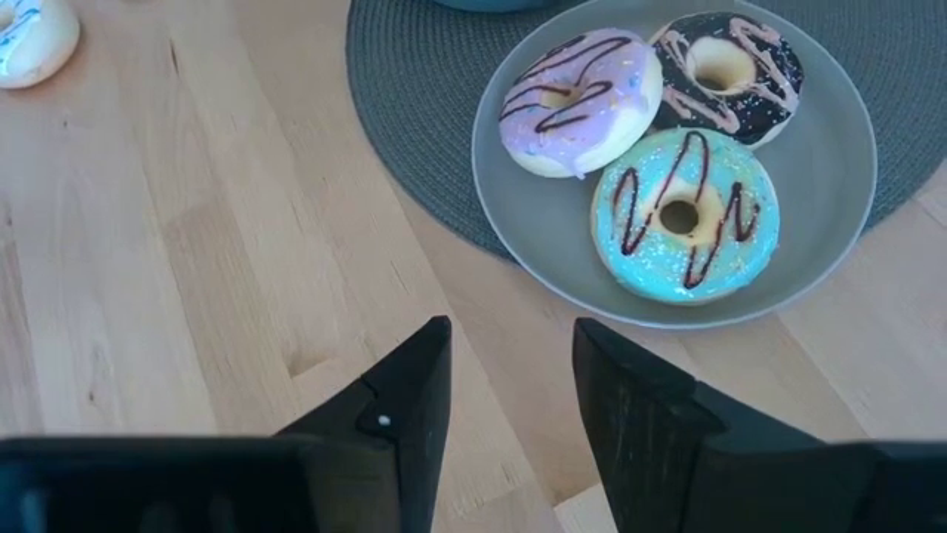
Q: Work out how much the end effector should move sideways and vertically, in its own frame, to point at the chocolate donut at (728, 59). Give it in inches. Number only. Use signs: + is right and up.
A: [+4.8, +2.7]
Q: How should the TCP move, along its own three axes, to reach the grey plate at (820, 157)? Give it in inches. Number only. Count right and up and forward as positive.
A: [+6.5, +0.9, +6.0]
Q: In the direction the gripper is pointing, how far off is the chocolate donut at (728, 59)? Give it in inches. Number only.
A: 6.8
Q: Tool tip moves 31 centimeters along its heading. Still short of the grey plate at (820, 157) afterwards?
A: nope
